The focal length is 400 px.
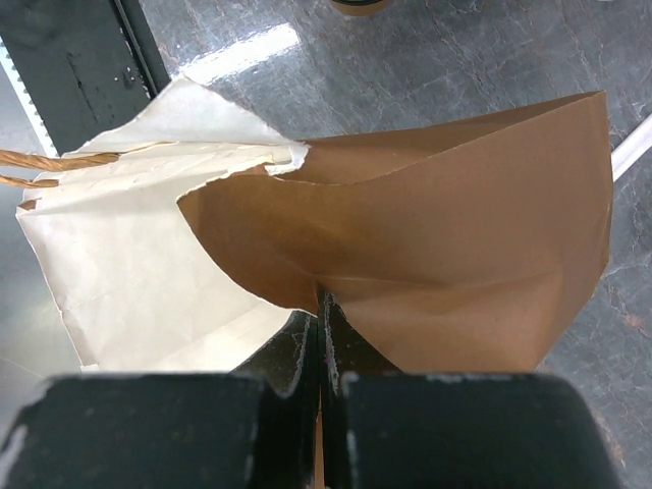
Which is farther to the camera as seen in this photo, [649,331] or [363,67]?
[649,331]

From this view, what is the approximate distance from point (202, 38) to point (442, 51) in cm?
22.1

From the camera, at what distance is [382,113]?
373mm

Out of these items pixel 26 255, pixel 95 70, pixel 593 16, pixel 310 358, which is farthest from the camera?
pixel 26 255

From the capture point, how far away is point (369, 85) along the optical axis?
0.367 meters

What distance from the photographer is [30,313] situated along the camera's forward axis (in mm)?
460

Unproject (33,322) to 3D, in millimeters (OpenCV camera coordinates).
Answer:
(-342, 90, 463)

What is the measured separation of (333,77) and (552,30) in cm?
19.5

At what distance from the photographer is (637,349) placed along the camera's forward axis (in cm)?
41.7

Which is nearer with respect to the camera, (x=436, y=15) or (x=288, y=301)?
(x=288, y=301)

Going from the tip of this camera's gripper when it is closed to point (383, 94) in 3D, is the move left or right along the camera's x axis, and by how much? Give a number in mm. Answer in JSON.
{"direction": "right", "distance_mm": 57}

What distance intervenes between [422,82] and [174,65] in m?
0.233

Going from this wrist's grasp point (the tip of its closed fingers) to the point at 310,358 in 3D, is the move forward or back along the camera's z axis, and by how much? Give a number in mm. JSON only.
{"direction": "back", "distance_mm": 63}

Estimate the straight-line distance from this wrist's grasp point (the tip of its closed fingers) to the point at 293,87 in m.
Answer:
0.282

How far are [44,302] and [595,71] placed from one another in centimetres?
61.5

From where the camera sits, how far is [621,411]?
17.23 inches

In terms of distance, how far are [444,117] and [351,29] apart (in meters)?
0.116

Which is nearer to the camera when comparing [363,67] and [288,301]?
[288,301]

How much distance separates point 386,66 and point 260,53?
11.7 centimetres

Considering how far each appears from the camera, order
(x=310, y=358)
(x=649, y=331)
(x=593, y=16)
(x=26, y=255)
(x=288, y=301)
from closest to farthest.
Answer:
(x=310, y=358)
(x=288, y=301)
(x=593, y=16)
(x=649, y=331)
(x=26, y=255)

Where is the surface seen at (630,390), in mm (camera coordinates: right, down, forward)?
(334, 159, 430)

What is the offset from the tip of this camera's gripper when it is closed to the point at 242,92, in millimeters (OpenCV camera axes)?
(-75, -166, 228)

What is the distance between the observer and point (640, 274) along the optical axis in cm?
39.5

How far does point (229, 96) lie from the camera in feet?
1.244

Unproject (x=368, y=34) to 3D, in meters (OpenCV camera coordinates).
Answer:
(0.040, -0.190, 0.356)

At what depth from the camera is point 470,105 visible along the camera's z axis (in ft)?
1.197

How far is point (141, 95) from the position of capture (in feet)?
1.261
